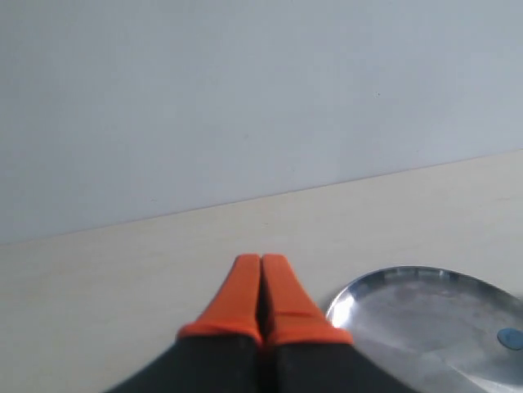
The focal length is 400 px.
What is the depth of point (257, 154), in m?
0.688
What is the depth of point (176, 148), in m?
0.646
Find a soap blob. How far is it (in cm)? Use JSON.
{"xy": [510, 337], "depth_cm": 44.6}
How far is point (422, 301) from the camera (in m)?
0.498
